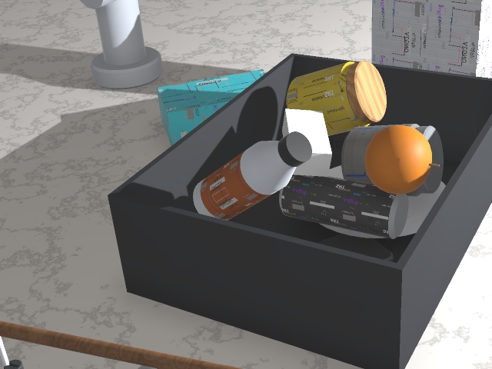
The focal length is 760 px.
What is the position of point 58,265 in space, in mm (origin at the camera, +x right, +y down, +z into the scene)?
(-211, 91, 853)

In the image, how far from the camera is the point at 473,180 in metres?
0.778

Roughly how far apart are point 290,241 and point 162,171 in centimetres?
21.0

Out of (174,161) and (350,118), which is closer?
(174,161)

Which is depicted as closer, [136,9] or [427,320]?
[427,320]

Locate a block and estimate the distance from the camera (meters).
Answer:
(316, 136), 0.845 meters

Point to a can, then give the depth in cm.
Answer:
[344, 204], 80.2 cm

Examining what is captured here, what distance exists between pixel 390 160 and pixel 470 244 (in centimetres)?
15.7

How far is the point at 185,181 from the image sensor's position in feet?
2.778

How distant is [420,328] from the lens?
698 millimetres

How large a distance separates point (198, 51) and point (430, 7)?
507 millimetres

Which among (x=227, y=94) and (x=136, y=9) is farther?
(x=136, y=9)

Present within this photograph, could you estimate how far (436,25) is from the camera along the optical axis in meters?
1.043

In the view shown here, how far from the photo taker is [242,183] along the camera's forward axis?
72.5 centimetres

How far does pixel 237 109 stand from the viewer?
36.11 inches

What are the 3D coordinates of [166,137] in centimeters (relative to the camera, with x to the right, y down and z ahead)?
(-11.7, -6.9, 111.2)

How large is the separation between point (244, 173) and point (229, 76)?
1.483 ft

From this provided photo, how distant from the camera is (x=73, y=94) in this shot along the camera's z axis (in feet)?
4.203

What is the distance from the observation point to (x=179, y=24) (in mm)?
1558
